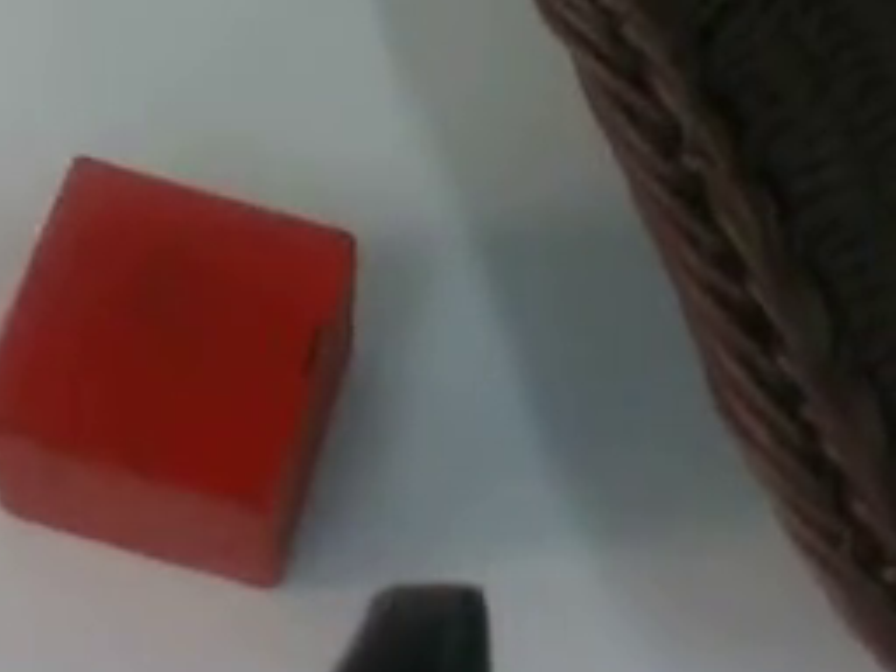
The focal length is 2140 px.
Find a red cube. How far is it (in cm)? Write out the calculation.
Pixel: (162, 379)
Edges: (111, 540), (214, 199)
Size in pixels = √((214 - 111)² + (540 - 199)²) = 356 px
Real size ≈ 6.1 cm
Distance = focal length × real size / size in pixels = 2140 × 6.1 / 356 = 36.7 cm
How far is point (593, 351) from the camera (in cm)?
39.6
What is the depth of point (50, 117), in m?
0.41
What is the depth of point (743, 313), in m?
0.34
